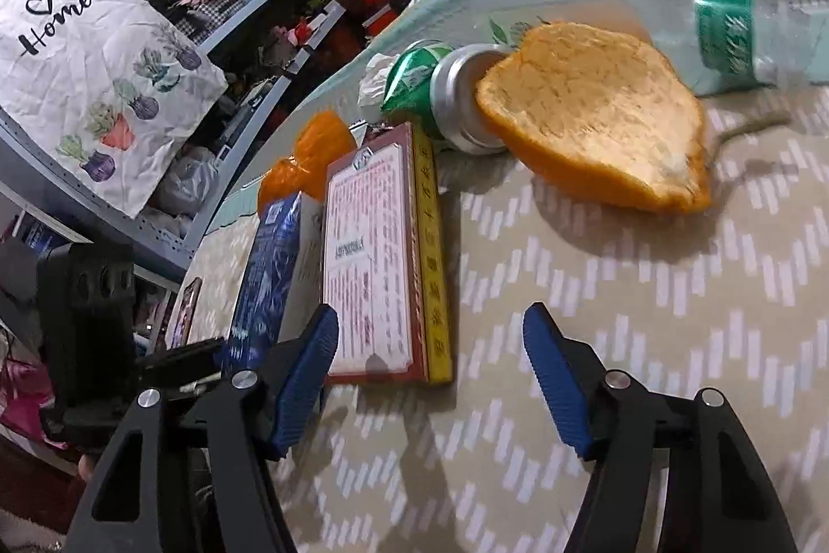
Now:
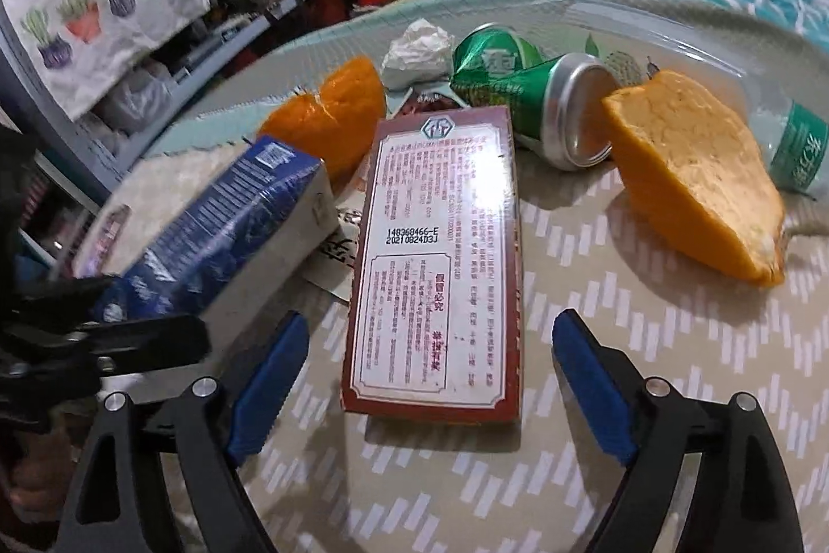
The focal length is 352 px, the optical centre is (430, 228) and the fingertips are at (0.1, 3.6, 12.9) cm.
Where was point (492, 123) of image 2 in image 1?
[396, 142]
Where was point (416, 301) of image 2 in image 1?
[353, 296]
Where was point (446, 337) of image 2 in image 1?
[372, 319]
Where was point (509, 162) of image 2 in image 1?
[408, 170]
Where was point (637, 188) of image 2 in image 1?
[521, 155]
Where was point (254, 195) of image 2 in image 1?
[269, 245]
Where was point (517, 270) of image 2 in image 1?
[416, 256]
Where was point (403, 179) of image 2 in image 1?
[342, 207]
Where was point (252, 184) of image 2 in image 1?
[265, 239]
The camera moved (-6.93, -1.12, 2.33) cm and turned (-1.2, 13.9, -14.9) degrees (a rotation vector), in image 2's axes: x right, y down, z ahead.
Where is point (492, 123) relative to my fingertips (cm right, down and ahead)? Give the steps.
In image 1: (396, 142)
Lens distortion: small
With the camera's turn undone = (396, 142) rotated by (1.2, -13.9, 14.9) degrees = (333, 112)
Shift in x = 333 - 492 = -159 px
Pixels from centre = 333 - 430 = -97 px
Depth = (focal length * move right - pixels from centre * move ahead) / shift = (352 * (-6.93) - (-97) * 2.33) / (-159) = (-2439.36 - (-226.01)) / (-159) = -2213.35 / (-159) = 13.9 cm
Right of the camera ≈ 2.6 cm
Down from the camera ≈ -4.3 cm
Offset = (right, down, depth) - fingertips = (2.6, -4.3, 13.9) - (0.1, 3.6, 12.9) = (2.5, -7.9, 1.0) cm
If I closed now, would that point be between the fingertips? no
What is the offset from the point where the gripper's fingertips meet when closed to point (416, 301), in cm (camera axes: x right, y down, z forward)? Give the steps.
In image 1: (353, 296)
Lens distortion: small
With the camera's turn undone = (353, 296) rotated by (1.2, -13.9, 14.9) degrees = (242, 259)
Shift in x = 242 - 416 = -174 px
Pixels from centre = 242 - 430 = -188 px
Depth = (focal length * move right - pixels from centre * move ahead) / shift = (352 * (-6.93) - (-188) * 2.33) / (-174) = (-2439.36 - (-438.04)) / (-174) = -2001.32 / (-174) = 11.5 cm
Right of the camera = (x - centre x) * depth / focal length = (416 - 430) * 11.5 / 352 = -0.5 cm
Down from the camera = (y - centre y) * depth / focal length = (301 - 228) * 11.5 / 352 = 2.4 cm
Offset = (right, down, depth) - fingertips = (-0.5, 2.4, 11.5) - (0.1, 3.6, 12.9) = (-0.6, -1.2, -1.4) cm
If I closed now, would that point be between the fingertips? maybe
